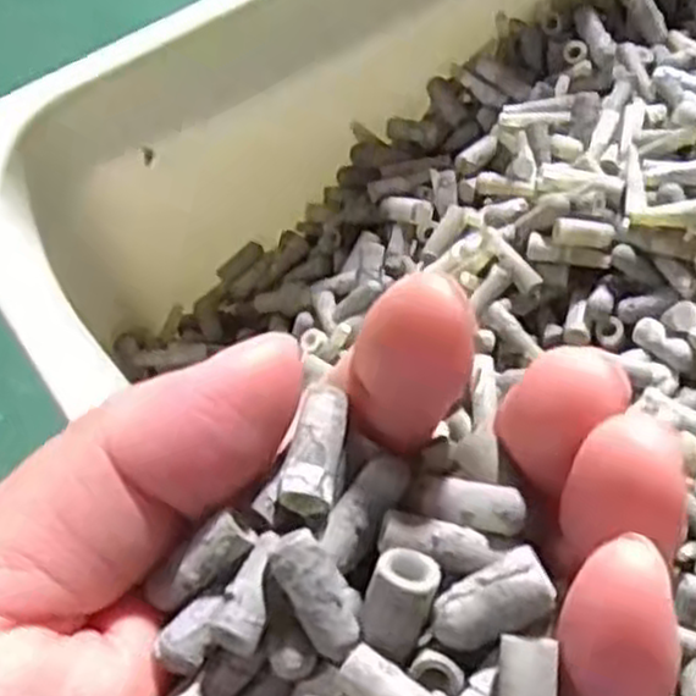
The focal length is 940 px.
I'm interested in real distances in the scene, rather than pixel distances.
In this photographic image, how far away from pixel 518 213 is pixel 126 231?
103 mm

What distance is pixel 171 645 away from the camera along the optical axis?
116 millimetres

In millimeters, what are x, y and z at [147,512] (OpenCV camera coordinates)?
(-25, 21, 117)

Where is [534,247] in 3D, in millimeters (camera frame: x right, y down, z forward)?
(46, -25, 232)

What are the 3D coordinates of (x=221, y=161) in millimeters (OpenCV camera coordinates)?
(-35, -51, 258)

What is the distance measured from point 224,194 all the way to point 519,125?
0.085m

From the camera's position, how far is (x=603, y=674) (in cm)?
10.6

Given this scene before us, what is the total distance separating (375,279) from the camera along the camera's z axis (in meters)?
0.249

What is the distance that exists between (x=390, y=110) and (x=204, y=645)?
0.663 ft

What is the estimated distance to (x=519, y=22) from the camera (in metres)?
0.286

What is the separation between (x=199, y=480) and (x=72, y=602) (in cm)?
2.1

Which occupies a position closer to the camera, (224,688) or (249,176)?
(224,688)

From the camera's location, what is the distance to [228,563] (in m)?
0.119

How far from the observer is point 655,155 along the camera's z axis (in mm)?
243

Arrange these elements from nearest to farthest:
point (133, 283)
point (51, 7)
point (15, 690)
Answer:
1. point (15, 690)
2. point (133, 283)
3. point (51, 7)

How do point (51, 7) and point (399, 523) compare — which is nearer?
point (399, 523)

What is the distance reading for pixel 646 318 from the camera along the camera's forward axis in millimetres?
224

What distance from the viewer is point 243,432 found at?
4.66 inches

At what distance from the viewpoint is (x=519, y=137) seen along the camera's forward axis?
0.861ft

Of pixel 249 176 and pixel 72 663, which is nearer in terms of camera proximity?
pixel 72 663

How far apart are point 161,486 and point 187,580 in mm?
13

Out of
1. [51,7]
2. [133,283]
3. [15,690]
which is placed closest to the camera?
[15,690]

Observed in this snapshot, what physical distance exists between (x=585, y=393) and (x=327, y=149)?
0.594ft
